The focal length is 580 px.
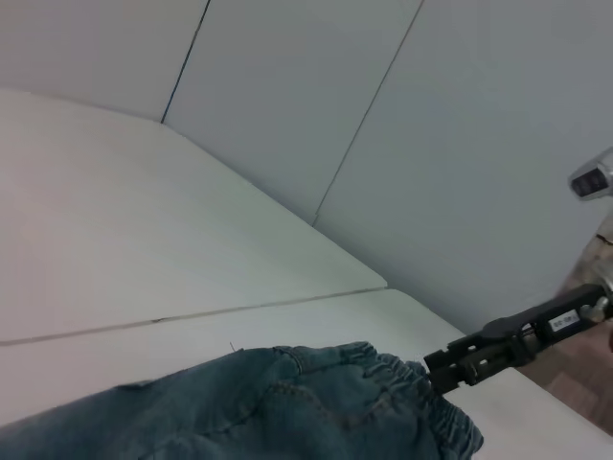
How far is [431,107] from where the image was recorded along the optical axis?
2.732ft

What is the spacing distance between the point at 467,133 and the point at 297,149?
0.894 feet

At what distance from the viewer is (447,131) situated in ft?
2.707

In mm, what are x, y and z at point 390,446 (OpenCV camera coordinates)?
(61, 145, 398)

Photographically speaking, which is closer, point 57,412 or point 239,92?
point 57,412

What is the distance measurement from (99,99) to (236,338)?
1.956 feet

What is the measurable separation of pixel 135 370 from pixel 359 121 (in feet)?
1.931

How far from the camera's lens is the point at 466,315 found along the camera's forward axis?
0.834 meters

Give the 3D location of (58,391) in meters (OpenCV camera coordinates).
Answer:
(-0.146, 0.096, 0.356)

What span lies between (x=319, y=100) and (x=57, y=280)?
564 millimetres

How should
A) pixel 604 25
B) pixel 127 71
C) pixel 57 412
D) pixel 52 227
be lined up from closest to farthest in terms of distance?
pixel 57 412
pixel 52 227
pixel 604 25
pixel 127 71

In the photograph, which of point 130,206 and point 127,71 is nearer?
point 130,206

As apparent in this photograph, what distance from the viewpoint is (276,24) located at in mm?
939

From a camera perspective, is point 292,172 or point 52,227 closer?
point 52,227

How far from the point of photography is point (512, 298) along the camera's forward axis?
2.644 feet

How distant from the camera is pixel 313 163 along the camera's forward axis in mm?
935

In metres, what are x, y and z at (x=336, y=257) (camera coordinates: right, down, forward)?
(0.052, 0.036, 0.834)

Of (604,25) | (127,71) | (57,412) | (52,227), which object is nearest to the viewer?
(57,412)

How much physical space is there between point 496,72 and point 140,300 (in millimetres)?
562

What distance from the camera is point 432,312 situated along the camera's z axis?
80.1 cm

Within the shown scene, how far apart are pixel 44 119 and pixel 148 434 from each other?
0.596m

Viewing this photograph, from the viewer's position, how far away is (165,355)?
1.434 ft

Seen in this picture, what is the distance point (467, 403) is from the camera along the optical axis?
1.933 feet
